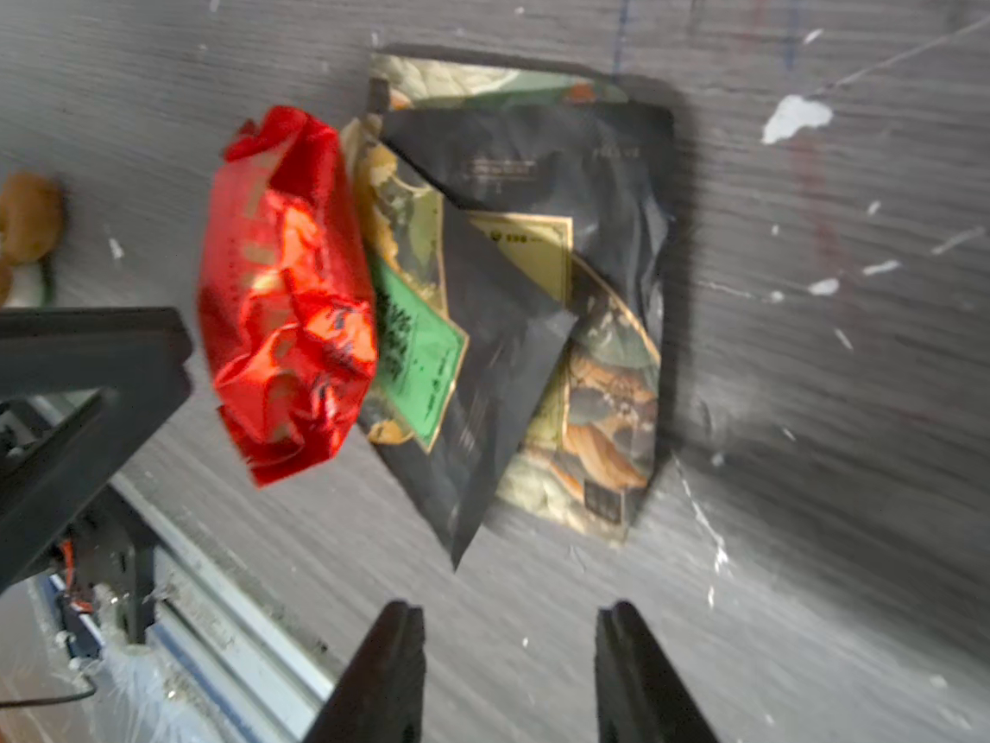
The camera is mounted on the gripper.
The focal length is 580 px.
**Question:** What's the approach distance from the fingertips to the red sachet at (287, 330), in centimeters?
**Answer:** Approximately 5.6 centimeters.

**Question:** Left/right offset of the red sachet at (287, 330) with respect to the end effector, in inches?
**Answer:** 2.3 inches to the left.

